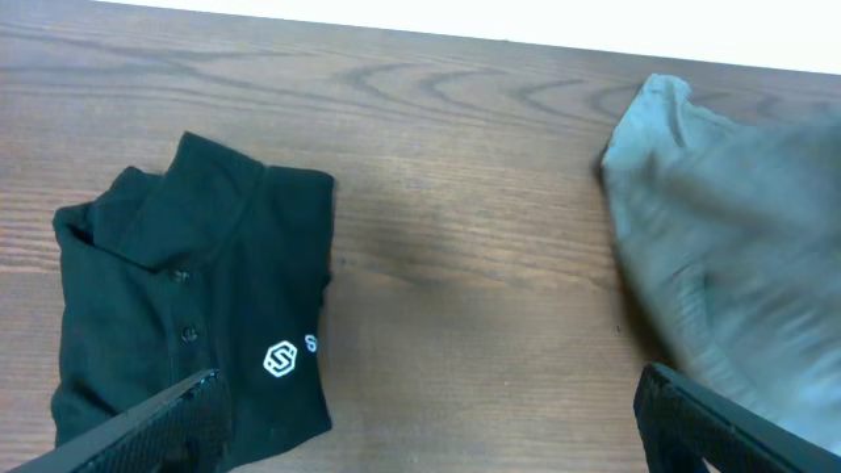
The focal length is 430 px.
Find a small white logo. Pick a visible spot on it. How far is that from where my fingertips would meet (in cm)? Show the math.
Where the fingertips would meet: pixel (419, 388), depth ≈ 9.5 cm
Small white logo: pixel (279, 363), depth ≈ 28.9 cm
Forward = object depth - fingertip depth = 28.9 - 9.5 = 19.4 cm
Right of the fingertips ≈ -9.7 cm
Down from the fingertips ≈ 5.1 cm
Straight-line distance = √(forward² + right² + down²) = √(19.4² + (-9.7)² + 5.1²) = 22.3 cm
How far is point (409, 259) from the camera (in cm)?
38.2
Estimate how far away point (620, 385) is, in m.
0.348
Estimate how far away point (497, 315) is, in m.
0.365
